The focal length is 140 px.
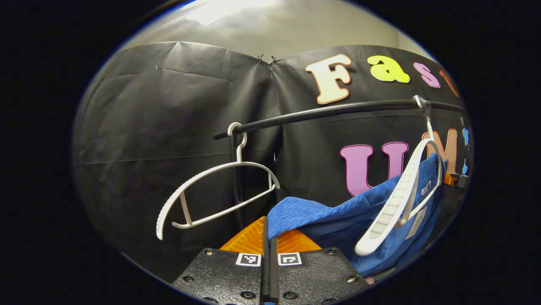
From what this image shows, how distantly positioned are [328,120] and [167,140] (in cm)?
65.5

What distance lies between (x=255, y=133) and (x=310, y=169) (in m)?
0.33

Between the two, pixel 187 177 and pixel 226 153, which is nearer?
pixel 187 177

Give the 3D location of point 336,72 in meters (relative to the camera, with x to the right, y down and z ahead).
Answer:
(0.351, -0.496, 0.529)

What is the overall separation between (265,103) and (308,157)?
1.324ft

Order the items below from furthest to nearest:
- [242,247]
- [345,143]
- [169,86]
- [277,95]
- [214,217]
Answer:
1. [277,95]
2. [345,143]
3. [169,86]
4. [214,217]
5. [242,247]

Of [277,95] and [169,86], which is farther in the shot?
[277,95]

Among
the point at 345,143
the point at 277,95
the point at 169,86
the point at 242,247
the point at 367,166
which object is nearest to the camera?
the point at 242,247

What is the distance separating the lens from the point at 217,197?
400 millimetres

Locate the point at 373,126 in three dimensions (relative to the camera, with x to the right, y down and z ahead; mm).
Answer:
(441, -136, 440)

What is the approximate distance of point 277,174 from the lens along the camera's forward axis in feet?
2.48

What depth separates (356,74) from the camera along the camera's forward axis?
1.529 feet

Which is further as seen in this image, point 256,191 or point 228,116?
point 256,191

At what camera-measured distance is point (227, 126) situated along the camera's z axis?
49.0 cm

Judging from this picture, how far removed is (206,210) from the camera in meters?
0.36

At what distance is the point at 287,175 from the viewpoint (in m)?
0.71

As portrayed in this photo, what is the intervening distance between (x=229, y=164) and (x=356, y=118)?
1.851 feet

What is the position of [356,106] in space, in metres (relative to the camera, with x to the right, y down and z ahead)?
(0.125, -0.081, 0.156)

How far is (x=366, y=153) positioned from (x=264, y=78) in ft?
2.57

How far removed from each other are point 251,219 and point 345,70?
957mm

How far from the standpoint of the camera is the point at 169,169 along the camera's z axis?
1.001 feet

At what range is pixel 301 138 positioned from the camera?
0.68m

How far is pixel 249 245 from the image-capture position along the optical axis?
78mm
